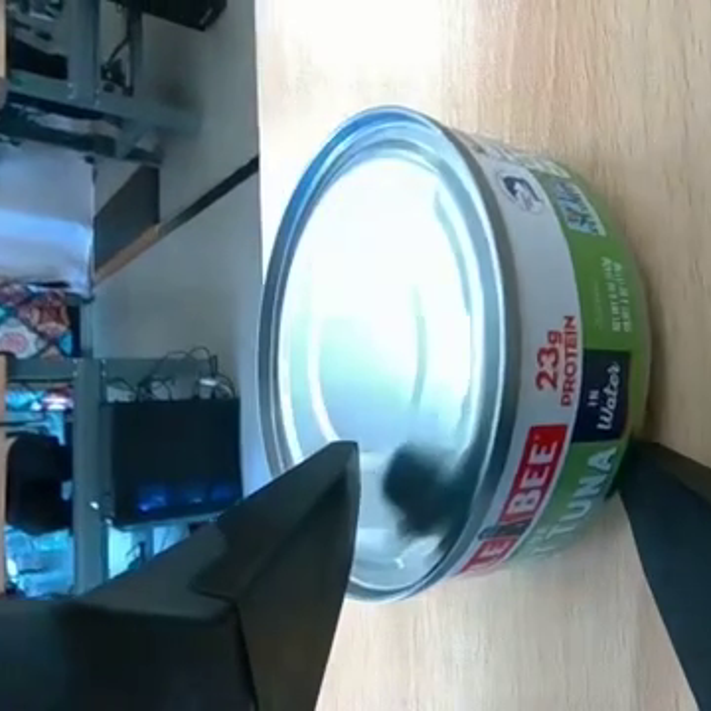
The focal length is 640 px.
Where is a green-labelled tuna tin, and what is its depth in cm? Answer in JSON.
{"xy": [459, 334], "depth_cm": 9.1}
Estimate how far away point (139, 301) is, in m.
3.83
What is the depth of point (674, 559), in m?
0.09
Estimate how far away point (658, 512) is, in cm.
9.3
